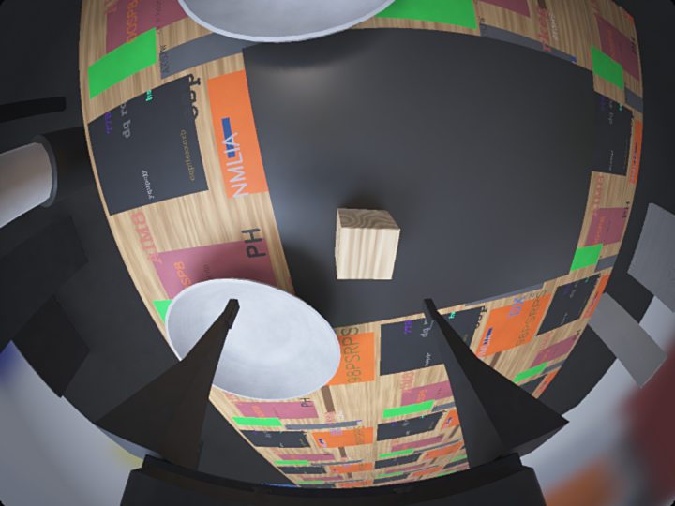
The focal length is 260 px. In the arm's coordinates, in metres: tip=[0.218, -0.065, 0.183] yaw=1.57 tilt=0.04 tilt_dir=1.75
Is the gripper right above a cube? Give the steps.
Cube: pixel (366, 244)
Going straight down, the gripper lands at: (326, 230)
Offset right in the picture ≈ 0.028 m
Offset up in the picture ≈ 0.008 m (measured parallel to the ground, though from here the point appears below the landing spot)
Picture right, in the arm's axes = (cos(yaw), sin(yaw)) = (cos(1.57), sin(1.57)) = (0.001, 1.000)
Picture up, in the arm's axes = (-sin(yaw), cos(yaw)) = (-1.000, 0.001)
Move = offset right × picture right + offset up × picture up = 0.028 × (0.001, 1.000) + 0.008 × (-1.000, 0.001) = (-0.008, 0.028) m
New position = tip + move = (0.218, -0.065) + (-0.008, 0.028) = (0.210, -0.037) m
Length of the move = √((-0.008)² + 0.028²) = 0.029 m
Lined up (within 0.02 m)? 0.029 ≥ 0.02, so no
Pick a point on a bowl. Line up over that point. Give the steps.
Bowl: pixel (259, 338)
Going straight down, the gripper lands at: (326, 230)
Offset right in the picture ≈ -0.080 m
Offset up in the picture ≈ -0.132 m
Picture right, in the arm's axes = (cos(yaw), sin(yaw)) = (cos(1.57), sin(1.57)) = (0.001, 1.000)
Picture up, in the arm's axes = (-sin(yaw), cos(yaw)) = (-1.000, 0.001)
Move = offset right × picture right + offset up × picture up = -0.080 × (0.001, 1.000) + (-0.132) × (-1.000, 0.001) = (0.132, -0.080) m
New position = tip + move = (0.218, -0.065) + (0.132, -0.080) = (0.350, -0.145) m
Length of the move = √(0.132² + (-0.080)²) = 0.154 m
Lined up before moving (within 0.02 m)? 0.154 ≥ 0.02, so no
